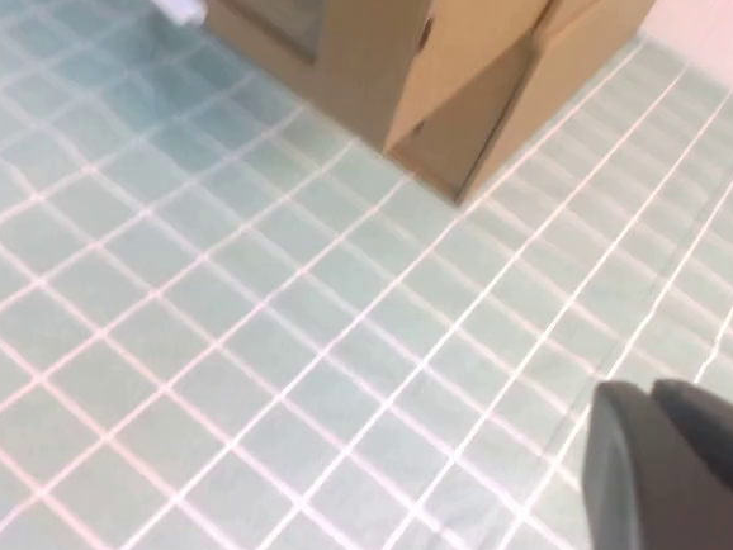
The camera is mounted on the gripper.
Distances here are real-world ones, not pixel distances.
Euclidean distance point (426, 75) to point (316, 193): 7.6 inches
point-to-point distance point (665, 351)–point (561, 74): 7.9 inches
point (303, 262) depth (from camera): 18.6 inches
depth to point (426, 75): 13.0 inches
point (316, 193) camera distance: 20.1 inches
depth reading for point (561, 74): 21.0 inches
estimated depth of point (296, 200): 19.8 inches
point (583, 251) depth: 21.7 inches
